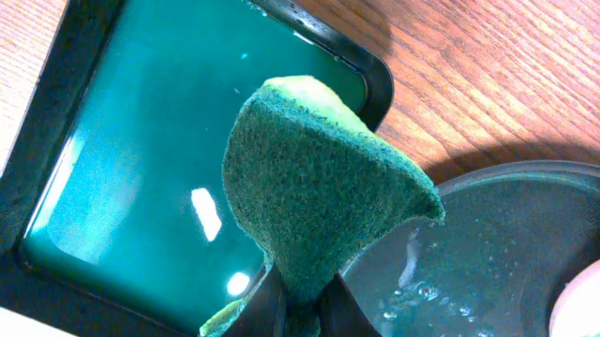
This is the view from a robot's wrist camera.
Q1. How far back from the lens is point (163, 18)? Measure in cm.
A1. 20.4 centimetres

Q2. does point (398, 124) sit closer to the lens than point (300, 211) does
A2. nope

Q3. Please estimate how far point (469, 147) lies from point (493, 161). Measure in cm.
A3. 2.5 centimetres

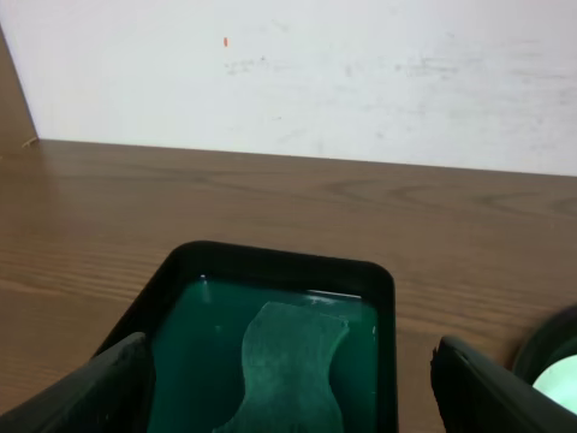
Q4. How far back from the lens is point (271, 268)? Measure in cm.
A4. 34.5 centimetres

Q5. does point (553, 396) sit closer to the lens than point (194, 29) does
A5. yep

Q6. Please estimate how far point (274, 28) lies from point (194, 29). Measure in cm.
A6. 11.5 centimetres

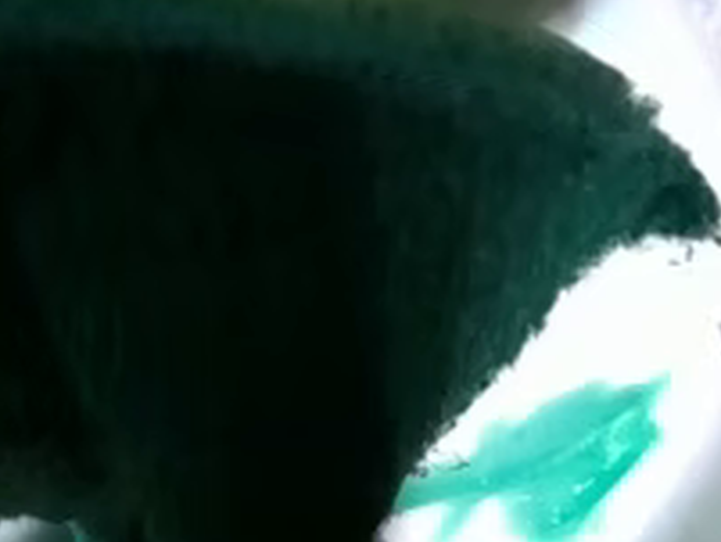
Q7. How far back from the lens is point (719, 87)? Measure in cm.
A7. 12.0 centimetres

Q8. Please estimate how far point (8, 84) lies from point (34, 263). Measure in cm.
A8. 1.4 centimetres

